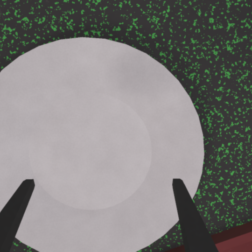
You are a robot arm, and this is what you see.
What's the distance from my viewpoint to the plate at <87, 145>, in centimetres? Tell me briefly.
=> The range from the camera to the plate at <87, 145> is 17.9 centimetres.
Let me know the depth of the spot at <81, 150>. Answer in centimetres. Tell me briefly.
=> The distance from the camera to the spot at <81, 150> is 18.0 centimetres.
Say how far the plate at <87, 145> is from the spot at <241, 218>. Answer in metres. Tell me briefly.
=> Measured in 3D, the distance from the plate at <87, 145> to the spot at <241, 218> is 0.128 metres.
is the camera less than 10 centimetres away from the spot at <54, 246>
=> nope
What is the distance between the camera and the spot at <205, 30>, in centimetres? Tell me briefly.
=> The range from the camera to the spot at <205, 30> is 17.2 centimetres.
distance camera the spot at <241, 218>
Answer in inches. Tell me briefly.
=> The spot at <241, 218> appears at a camera distance of 7.8 inches.
